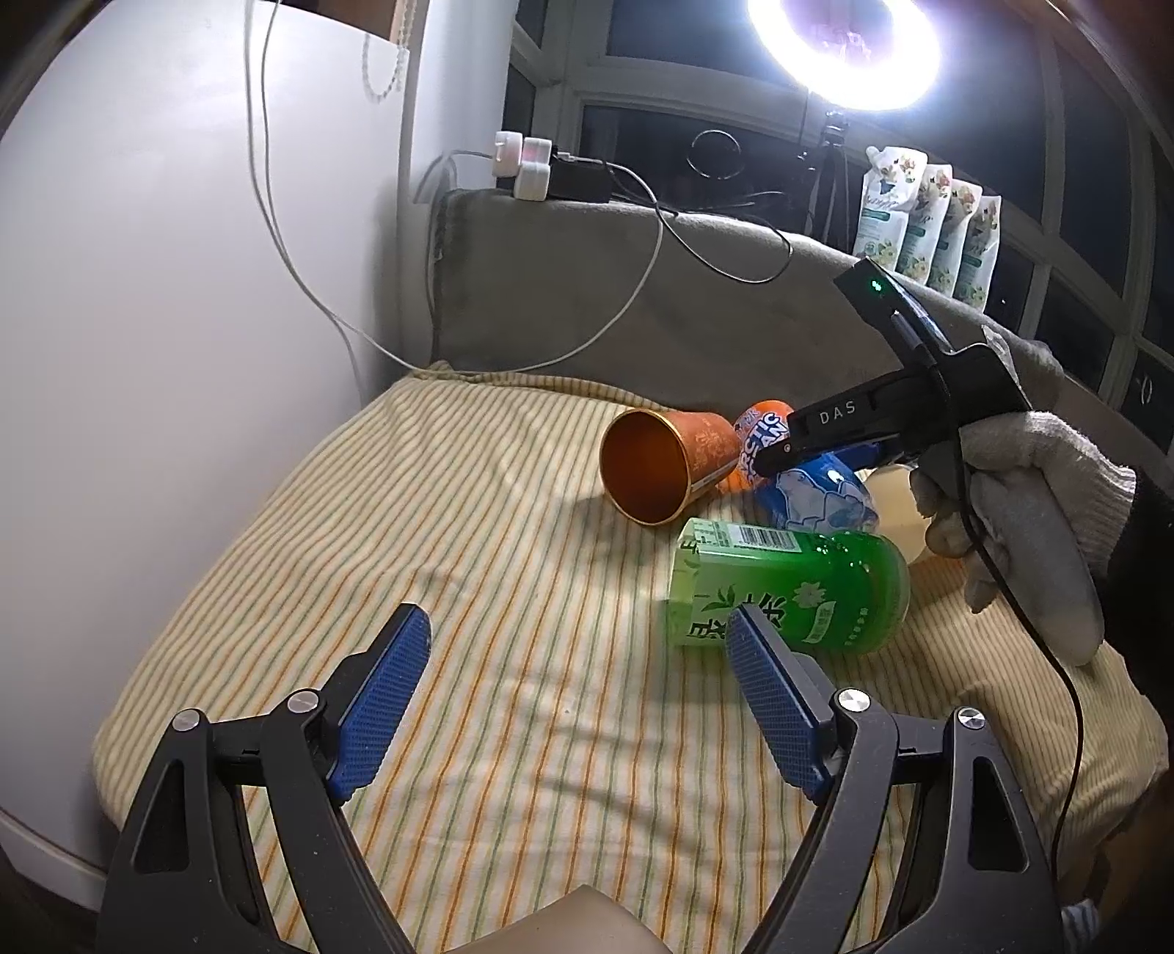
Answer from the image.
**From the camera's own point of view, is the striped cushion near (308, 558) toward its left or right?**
left

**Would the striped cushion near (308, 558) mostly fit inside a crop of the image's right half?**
no

